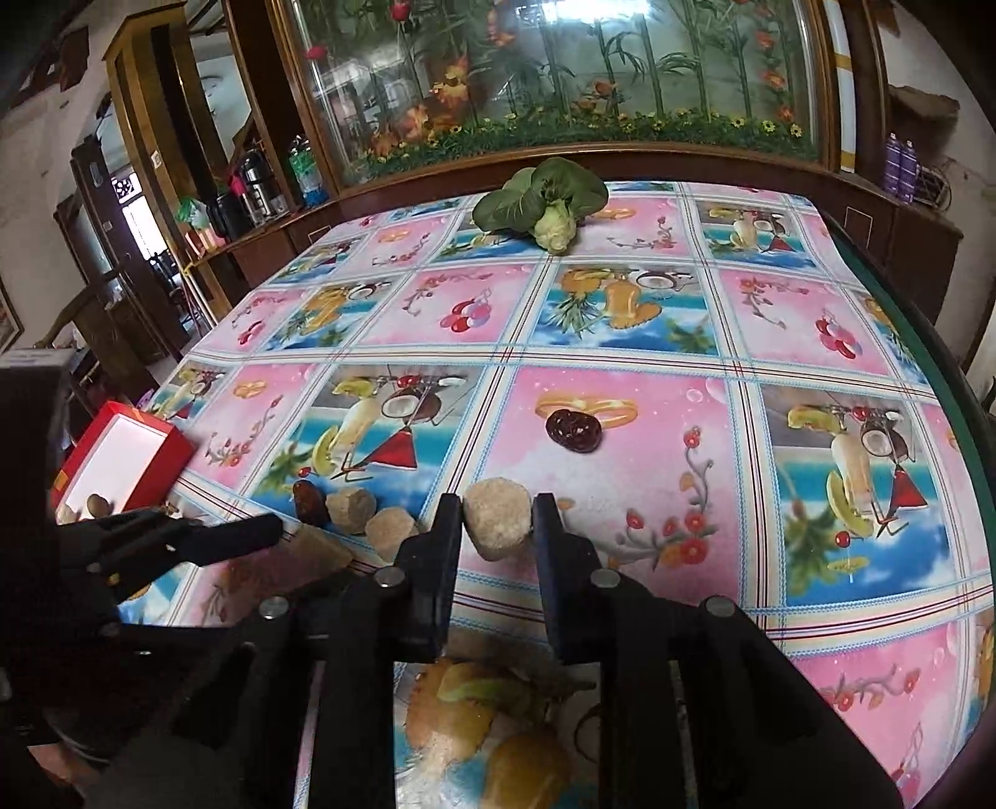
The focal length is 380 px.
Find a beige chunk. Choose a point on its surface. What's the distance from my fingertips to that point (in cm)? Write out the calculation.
Where the fingertips would meet: at (496, 515), depth ~ 12.9 cm
Beige chunk: at (496, 504), depth ~ 12.5 cm
Forward = object depth - fingertip depth = 12.5 - 12.9 = -0.4 cm
Right of the fingertips ~ 0.0 cm
Down from the fingertips ~ -0.5 cm
Total distance = sqrt(forward**2 + right**2 + down**2) = sqrt((-0.4)**2 + 0.0**2 + (-0.5)**2) = 0.6 cm
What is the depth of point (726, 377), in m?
0.191
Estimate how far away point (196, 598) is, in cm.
15.4
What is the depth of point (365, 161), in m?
1.185
